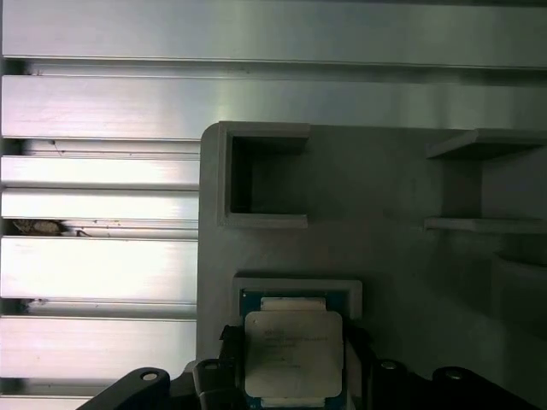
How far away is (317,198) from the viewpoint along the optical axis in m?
0.159

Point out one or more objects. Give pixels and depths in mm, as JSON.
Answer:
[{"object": "cpu", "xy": [293, 352], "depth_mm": 141}, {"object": "grey holder tray", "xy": [385, 205], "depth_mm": 159}]

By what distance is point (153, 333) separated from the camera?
16.6cm

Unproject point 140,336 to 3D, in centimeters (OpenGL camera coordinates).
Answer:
(-6.6, -6.3, -16.6)

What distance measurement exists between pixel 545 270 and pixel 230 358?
0.128 meters

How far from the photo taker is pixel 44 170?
166 mm

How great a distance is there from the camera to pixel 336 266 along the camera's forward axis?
0.159m

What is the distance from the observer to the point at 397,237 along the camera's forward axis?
159mm

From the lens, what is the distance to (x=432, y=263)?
0.524 feet

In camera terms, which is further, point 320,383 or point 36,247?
point 36,247

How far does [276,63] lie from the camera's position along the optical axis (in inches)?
6.49

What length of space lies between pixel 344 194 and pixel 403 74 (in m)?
0.068

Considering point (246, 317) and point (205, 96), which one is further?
point (205, 96)

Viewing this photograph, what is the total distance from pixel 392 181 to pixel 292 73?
0.235 ft

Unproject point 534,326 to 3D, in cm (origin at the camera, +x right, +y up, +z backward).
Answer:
(10.8, -4.9, -13.8)

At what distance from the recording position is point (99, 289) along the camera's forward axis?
0.166 m

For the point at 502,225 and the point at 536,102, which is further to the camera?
the point at 536,102

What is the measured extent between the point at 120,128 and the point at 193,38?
0.057 metres
